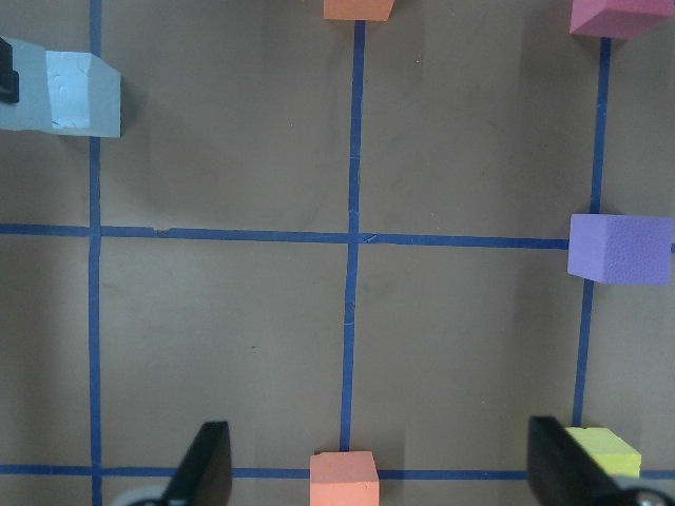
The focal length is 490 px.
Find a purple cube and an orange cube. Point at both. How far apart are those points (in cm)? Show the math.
Purple cube: at (615, 250), depth ≈ 42.1 cm
Orange cube: at (343, 479), depth ≈ 44.2 cm
Offset in the image plane ≈ 31.2 cm
Depth offset = 44.2 − 42.1 = 2.1 cm
Straight-line distance = √(offset in the image plane² + depth offset²) = √(31.2² + 2.1²) = 31.3 cm
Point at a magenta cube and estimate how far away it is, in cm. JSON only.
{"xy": [598, 18], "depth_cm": 42.5}
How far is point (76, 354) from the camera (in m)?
0.47
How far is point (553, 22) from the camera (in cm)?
46.3
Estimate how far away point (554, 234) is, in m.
0.48
